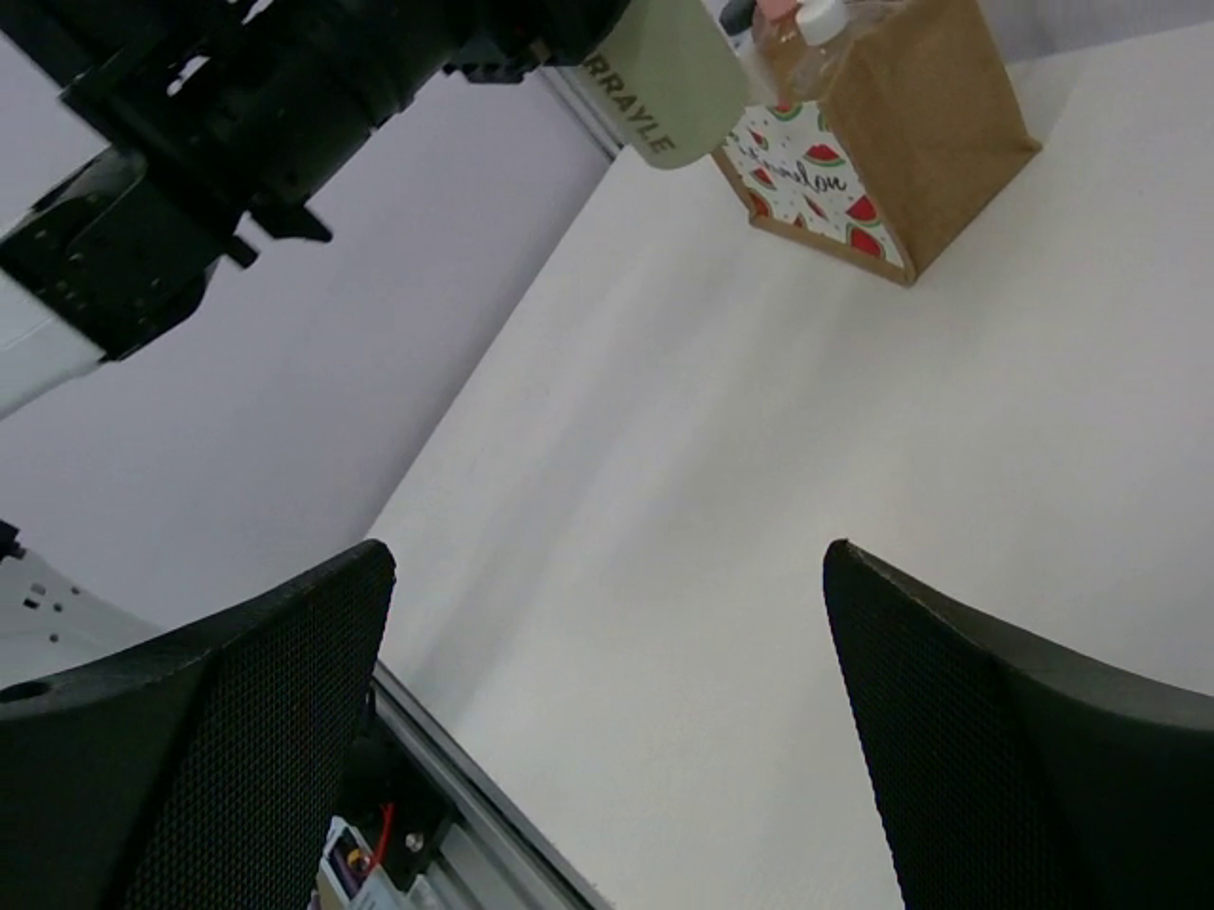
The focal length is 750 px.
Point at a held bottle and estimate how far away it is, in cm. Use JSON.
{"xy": [664, 76], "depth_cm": 35.3}
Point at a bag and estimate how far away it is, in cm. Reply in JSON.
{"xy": [892, 162], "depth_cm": 49.9}
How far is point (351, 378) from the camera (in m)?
0.862
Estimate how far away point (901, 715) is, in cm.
10.7
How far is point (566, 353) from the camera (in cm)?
80.6
